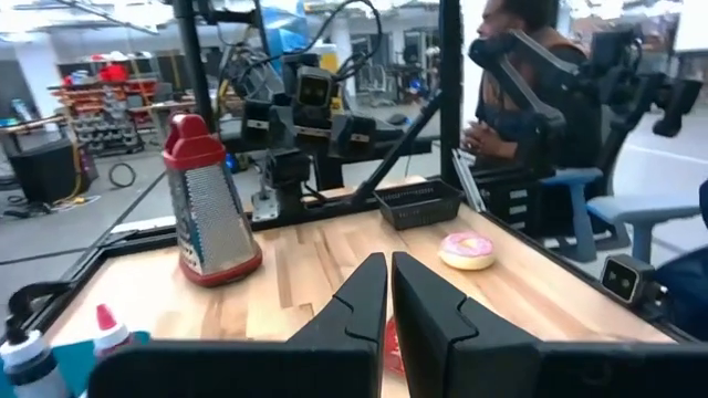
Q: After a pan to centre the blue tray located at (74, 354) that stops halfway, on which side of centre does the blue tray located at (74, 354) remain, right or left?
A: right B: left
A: B
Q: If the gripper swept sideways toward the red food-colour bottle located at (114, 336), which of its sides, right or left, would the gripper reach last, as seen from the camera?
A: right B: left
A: B
